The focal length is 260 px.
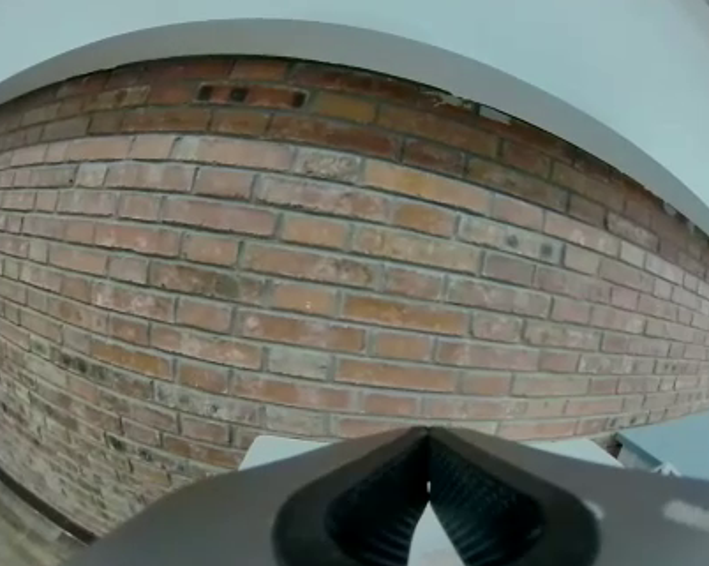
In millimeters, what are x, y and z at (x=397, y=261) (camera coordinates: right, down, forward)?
(73, -37, 455)

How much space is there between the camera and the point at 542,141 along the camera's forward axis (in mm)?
421

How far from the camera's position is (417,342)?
45.8 cm

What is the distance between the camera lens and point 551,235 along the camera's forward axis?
0.43 m

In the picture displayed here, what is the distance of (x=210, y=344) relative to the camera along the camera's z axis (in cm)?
47.5

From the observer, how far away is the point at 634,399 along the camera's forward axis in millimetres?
439

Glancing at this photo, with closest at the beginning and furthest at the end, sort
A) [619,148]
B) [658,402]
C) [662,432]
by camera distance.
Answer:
[619,148] → [662,432] → [658,402]

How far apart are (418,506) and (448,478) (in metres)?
0.02

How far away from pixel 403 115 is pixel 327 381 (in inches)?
19.49

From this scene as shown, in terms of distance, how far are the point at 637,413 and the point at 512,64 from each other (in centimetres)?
95.0

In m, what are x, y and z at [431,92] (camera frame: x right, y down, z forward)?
(0.122, -0.359, 0.429)

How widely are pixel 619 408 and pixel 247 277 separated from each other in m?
0.95

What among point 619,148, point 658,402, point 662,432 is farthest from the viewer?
point 658,402

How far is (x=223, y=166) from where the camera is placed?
459 millimetres

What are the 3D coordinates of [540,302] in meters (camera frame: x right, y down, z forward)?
(0.366, 0.035, 0.442)

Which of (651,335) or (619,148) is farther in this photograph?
(651,335)

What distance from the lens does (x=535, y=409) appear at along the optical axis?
0.46 metres

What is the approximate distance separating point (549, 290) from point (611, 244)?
0.22 m

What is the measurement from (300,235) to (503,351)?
0.43 metres

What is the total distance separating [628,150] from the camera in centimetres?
30.2

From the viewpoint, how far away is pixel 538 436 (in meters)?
0.46

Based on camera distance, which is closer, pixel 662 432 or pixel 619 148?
pixel 619 148
